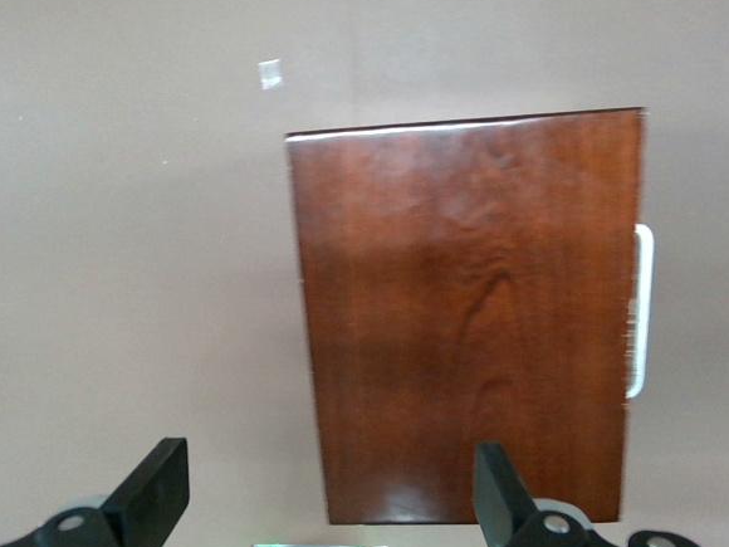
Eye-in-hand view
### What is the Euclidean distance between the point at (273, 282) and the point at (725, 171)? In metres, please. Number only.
0.533

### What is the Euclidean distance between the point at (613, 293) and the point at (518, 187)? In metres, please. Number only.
0.110

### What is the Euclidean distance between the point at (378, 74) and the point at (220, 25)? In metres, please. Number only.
0.184

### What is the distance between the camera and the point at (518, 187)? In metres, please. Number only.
0.354

